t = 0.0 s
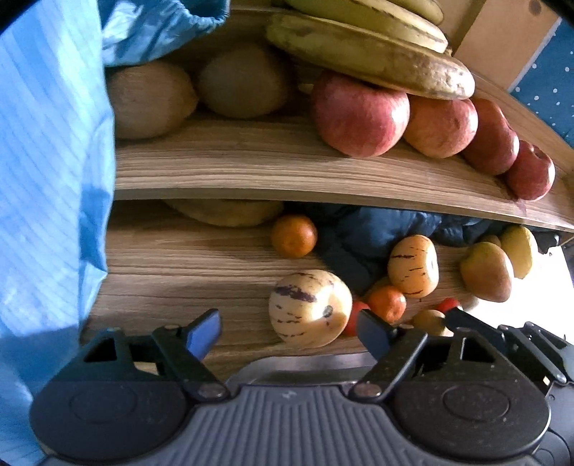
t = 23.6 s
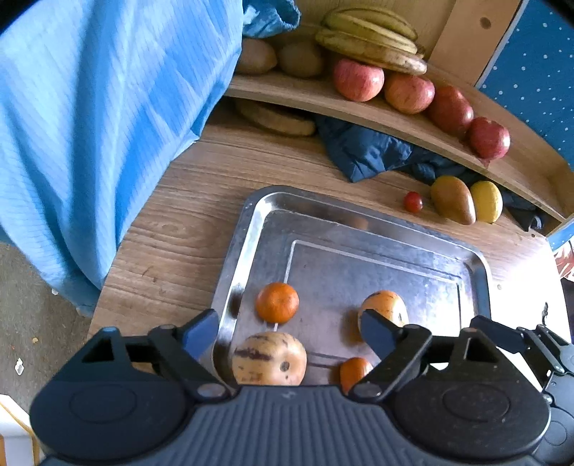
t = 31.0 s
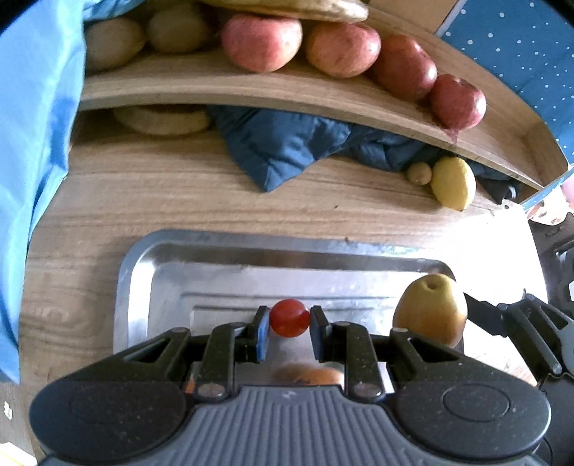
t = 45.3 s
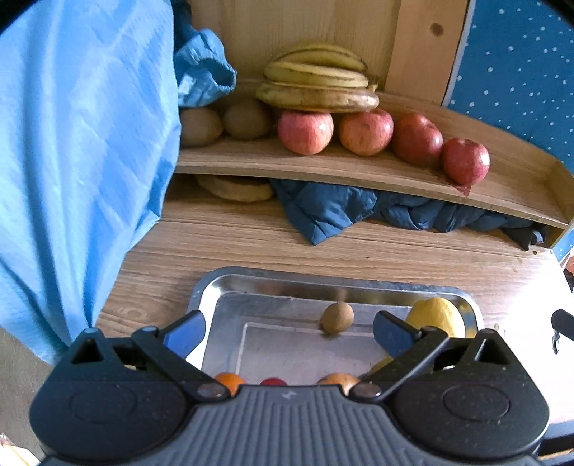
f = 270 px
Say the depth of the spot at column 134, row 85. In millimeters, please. 189 mm
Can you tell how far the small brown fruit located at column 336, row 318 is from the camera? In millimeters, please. 228 mm
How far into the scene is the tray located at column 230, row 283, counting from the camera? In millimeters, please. 250 mm
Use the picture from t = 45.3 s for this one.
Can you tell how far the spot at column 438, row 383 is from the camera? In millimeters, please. 55 mm
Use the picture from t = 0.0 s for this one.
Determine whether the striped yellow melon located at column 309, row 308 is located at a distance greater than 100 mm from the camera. Yes
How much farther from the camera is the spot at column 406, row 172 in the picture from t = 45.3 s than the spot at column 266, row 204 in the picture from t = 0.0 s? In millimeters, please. 104 mm
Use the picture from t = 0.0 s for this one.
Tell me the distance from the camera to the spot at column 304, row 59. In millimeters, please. 116 mm
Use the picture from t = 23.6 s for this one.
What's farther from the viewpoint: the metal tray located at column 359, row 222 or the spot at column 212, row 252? The metal tray located at column 359, row 222
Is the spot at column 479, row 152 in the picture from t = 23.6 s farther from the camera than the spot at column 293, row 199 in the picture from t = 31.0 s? Yes
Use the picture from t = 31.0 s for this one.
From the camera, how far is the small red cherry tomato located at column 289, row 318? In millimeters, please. 141 mm
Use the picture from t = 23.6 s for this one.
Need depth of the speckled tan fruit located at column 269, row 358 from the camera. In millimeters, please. 150 mm
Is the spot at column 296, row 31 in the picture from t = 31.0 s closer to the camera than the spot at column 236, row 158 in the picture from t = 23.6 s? Yes
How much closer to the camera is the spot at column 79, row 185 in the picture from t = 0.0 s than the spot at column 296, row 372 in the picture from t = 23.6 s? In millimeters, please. 69 mm
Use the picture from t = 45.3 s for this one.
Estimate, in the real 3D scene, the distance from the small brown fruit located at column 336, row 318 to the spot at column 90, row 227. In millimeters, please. 248 mm
